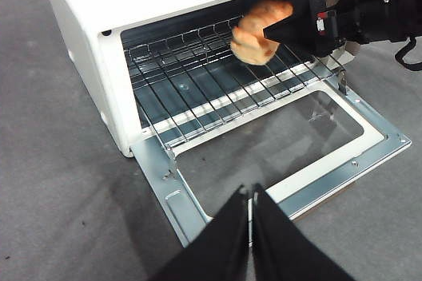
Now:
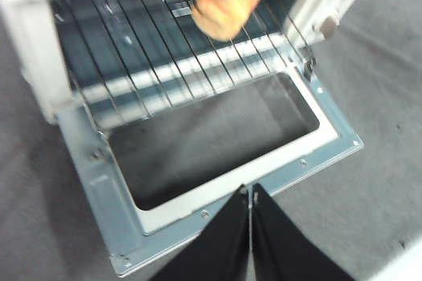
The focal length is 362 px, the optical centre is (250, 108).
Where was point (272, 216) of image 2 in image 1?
on the gripper
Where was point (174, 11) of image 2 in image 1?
[217, 57]
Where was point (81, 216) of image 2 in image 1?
[159, 236]
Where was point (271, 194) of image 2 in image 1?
[329, 194]
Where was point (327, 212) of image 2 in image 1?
[391, 214]
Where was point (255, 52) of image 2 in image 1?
[293, 75]
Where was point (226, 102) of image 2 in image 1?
[273, 126]
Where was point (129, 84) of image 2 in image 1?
[188, 115]
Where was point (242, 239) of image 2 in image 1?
on the gripper
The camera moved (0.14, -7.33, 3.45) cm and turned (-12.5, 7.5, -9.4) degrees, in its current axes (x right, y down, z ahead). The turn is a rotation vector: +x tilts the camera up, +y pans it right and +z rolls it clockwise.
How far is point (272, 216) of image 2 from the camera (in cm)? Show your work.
In image 1: it moves with the camera, so can't triangulate
Depth ~ 9.5 cm
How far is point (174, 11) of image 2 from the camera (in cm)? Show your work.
In image 1: (217, 57)
Lens distortion: small
Without the rotation = (217, 57) rotated by (12.5, -7.5, 9.4) degrees = (181, -38)
Shift in y = -38 - 11 = -49 px
Pixels from centre = -38 - 108 = -146 px
Depth = (focal length * move down - pixels from centre * move ahead) / shift = (362 * (-7.33) - (-146) * 3.45) / (-49) = (-2653.46 - (-503.7)) / (-49) = -2149.76 / (-49) = 43.9 cm
